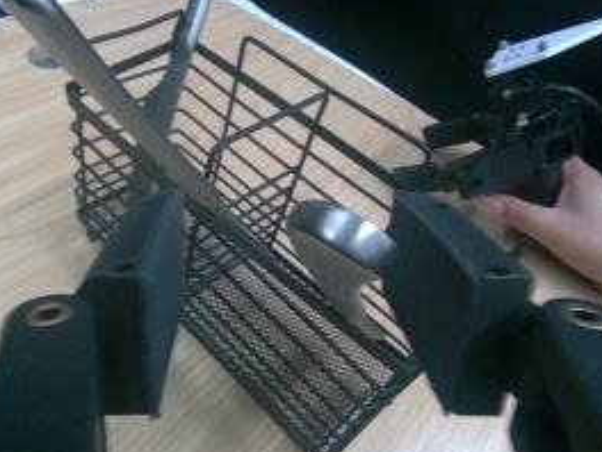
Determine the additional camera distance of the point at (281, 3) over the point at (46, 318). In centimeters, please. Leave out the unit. 148
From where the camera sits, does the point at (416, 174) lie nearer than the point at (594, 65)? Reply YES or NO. YES
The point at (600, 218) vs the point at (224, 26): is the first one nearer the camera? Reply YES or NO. YES
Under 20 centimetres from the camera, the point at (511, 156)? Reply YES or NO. NO
